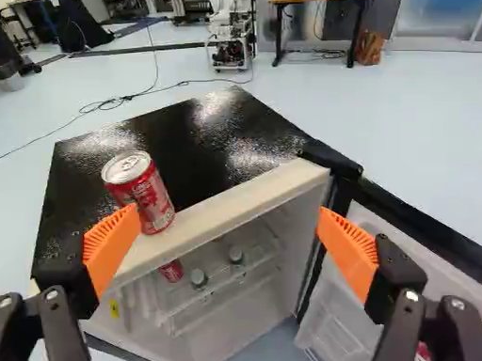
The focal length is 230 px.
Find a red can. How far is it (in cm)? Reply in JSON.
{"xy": [131, 176], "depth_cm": 23.8}
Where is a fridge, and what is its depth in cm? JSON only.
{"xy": [179, 328], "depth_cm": 68.7}
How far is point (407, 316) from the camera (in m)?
0.094
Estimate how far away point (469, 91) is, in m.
2.034
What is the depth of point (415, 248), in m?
0.286
